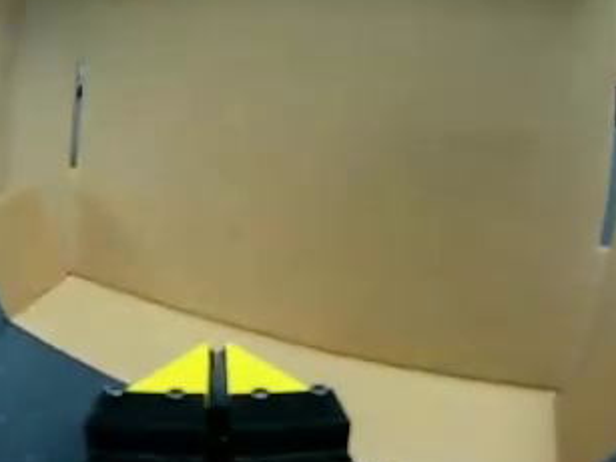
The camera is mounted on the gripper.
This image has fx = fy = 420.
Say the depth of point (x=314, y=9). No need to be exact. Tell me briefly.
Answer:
By my estimate, point (x=314, y=9) is 12 centimetres from the camera.
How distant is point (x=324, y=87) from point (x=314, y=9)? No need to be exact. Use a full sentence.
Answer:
The real-world distance between point (x=314, y=9) and point (x=324, y=87) is approximately 3 centimetres.
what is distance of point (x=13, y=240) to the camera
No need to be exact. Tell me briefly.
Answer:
Point (x=13, y=240) appears at a camera distance of 13 centimetres.
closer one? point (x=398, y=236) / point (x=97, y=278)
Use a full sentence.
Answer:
Between point (x=398, y=236) and point (x=97, y=278), the lens is nearest to point (x=398, y=236).
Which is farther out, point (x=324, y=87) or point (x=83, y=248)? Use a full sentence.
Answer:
Out of point (x=324, y=87) and point (x=83, y=248), the one further from the camera is point (x=83, y=248).
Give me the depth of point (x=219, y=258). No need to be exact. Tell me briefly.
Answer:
The z-distance from the camera to point (x=219, y=258) is 14 centimetres.
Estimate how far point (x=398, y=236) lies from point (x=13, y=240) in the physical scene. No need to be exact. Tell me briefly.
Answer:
distance from point (x=13, y=240) to point (x=398, y=236) is roughly 14 centimetres
